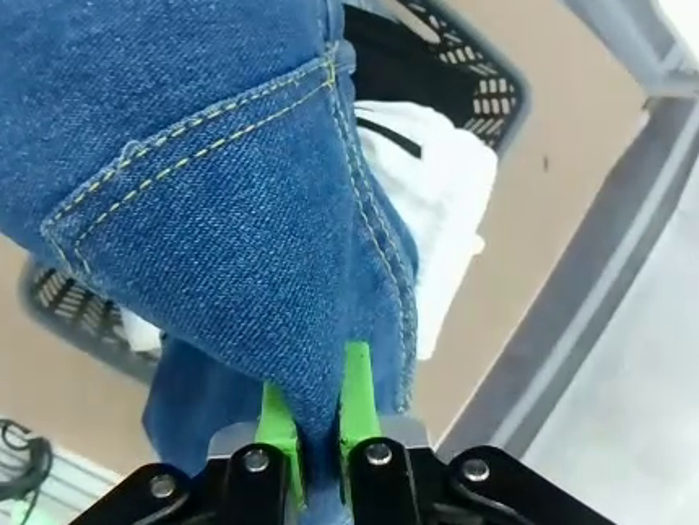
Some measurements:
Input: how about pixel <59, 303>, is it farther than 0.6 m from the camera
Output: No
Input: Is the separation between pixel <629, 49> and the camera under 0.9 m?
Output: No
Input: Please compare pixel <329, 347> and pixel <547, 327> and say which is nearer to the camera.
Output: Pixel <329, 347>
Input: How far off is pixel <43, 169> from whoever took this picture?
Output: About 0.103 m
Input: Say how far pixel <629, 49> is from pixel <59, 303>.
Output: About 1.621 m
Input: Am I right that pixel <329, 288> is closer to the camera than pixel <78, 416>, or not?
Output: Yes
